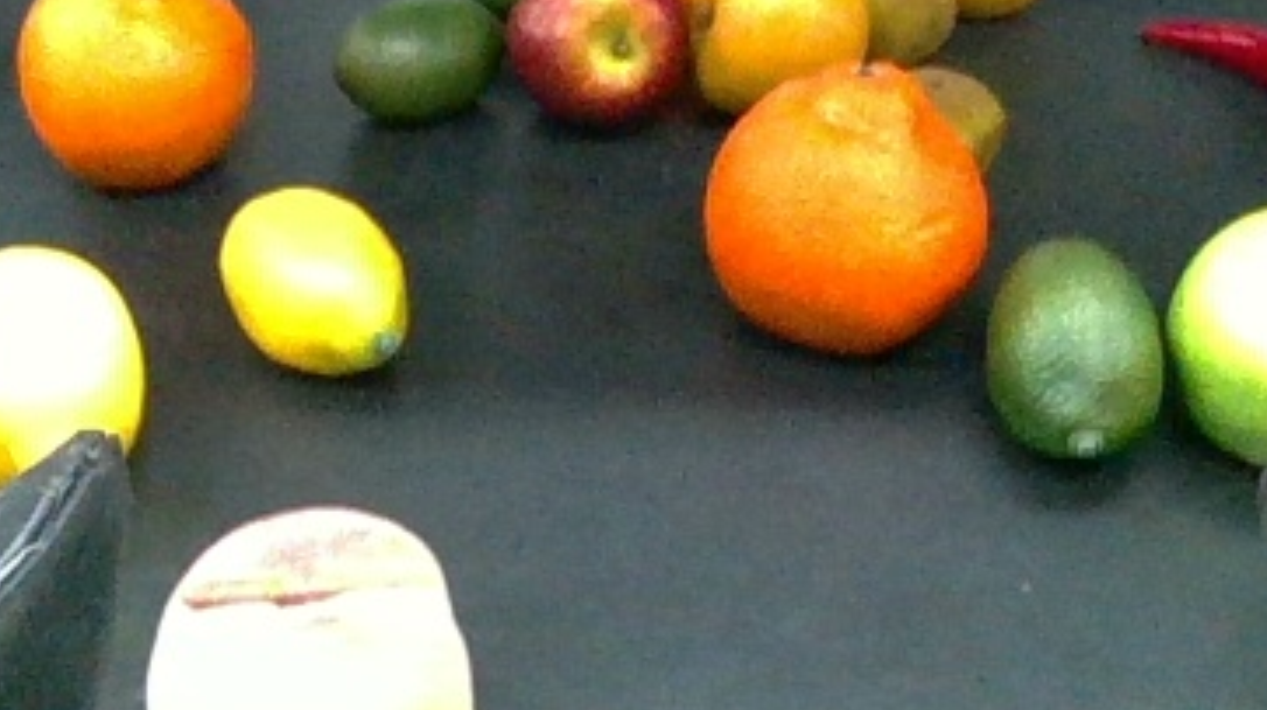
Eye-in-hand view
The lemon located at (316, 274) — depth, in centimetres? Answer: From the lens, the lemon located at (316, 274) is about 49.1 cm away.
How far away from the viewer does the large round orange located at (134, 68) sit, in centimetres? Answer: The camera's distance to the large round orange located at (134, 68) comes out to 58.5 cm.
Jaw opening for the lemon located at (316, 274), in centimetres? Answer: The width of the lemon located at (316, 274) is 6.7 cm.
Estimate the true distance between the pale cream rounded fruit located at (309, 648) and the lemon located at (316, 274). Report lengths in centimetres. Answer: The vector from the pale cream rounded fruit located at (309, 648) to the lemon located at (316, 274) has a length of 17.8 cm.
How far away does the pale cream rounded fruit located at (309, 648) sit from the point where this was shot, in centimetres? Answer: From the lens, the pale cream rounded fruit located at (309, 648) is about 33.4 cm away.
